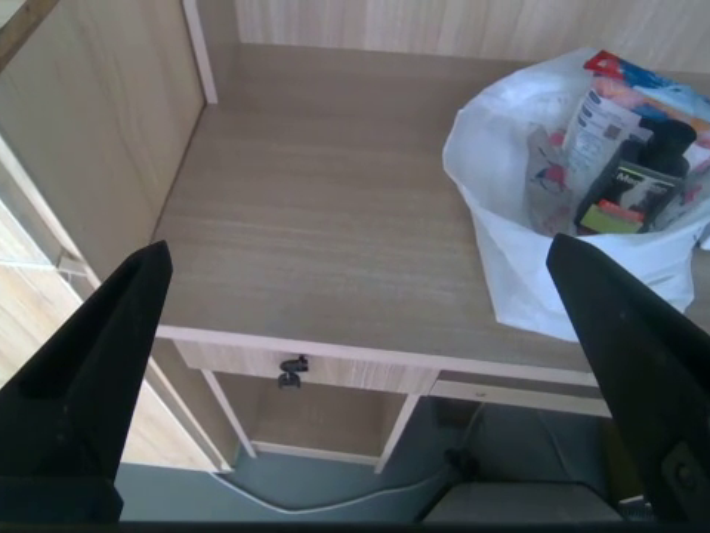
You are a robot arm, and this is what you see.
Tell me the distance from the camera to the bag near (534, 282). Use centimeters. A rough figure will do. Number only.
42
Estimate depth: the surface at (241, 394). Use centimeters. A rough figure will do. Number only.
80
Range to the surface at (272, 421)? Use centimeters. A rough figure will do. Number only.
95
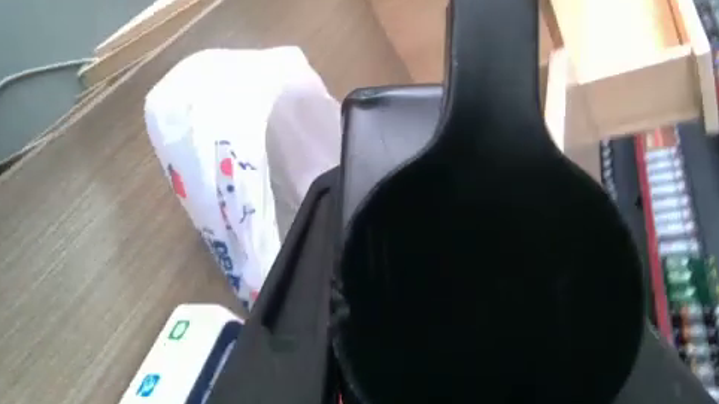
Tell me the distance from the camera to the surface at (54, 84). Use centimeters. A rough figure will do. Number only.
102
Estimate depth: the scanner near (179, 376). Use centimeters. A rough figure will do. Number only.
35
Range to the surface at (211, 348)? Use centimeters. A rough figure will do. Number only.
36
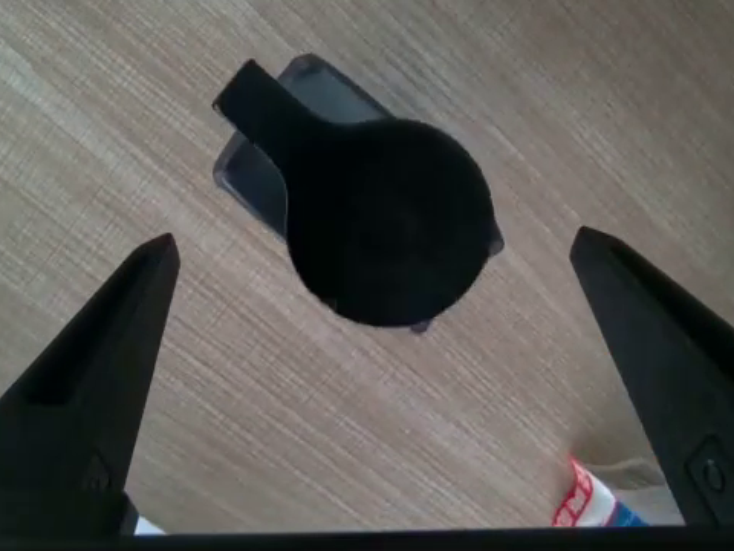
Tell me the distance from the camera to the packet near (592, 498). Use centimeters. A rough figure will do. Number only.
25
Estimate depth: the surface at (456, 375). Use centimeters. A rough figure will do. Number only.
22
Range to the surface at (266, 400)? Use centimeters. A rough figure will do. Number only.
22
